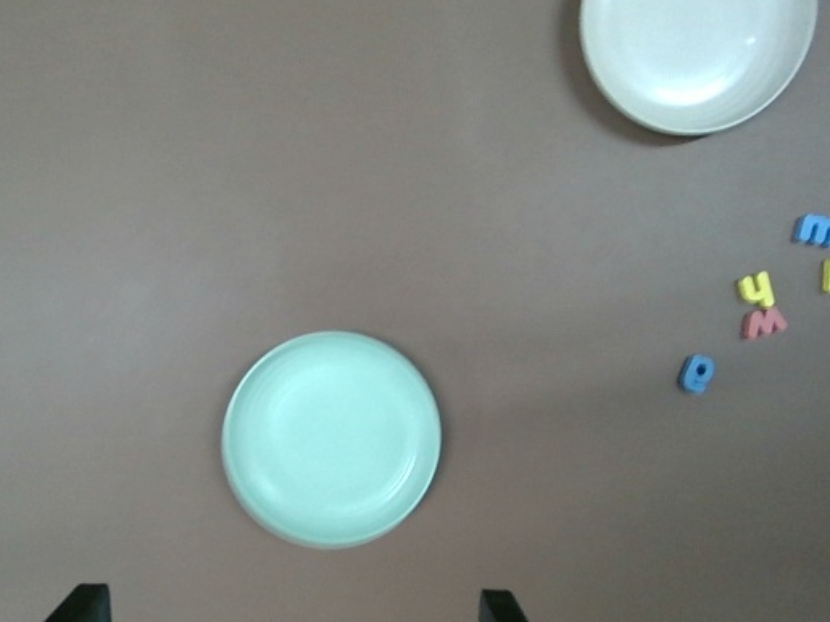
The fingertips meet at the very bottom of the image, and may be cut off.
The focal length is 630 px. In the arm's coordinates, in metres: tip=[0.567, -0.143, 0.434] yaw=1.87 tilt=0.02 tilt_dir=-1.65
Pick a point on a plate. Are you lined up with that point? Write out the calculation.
Plate: at (332, 426)
Going straight down, the gripper lands at: (331, 411)
Offset right in the picture: about 0.000 m
Offset up in the picture: about -0.014 m
Picture right, in the arm's axes = (cos(yaw), sin(yaw)) = (cos(1.87), sin(1.87)) = (-0.295, 0.956)
Picture up, in the arm's axes = (-sin(yaw), cos(yaw)) = (-0.956, -0.295)
Move = offset right * picture right + offset up * picture up = 0.000 * (-0.295, 0.956) + (-0.014) * (-0.956, -0.295) = (0.013, 0.004) m
Target = tip + move = (0.567, -0.143) + (0.013, 0.004) = (0.580, -0.139) m
Distance to move = sqrt(0.013^2 + 0.004^2) = 0.014 m
Lined up (within 0.02 m)? 0.014 < 0.02, so yes
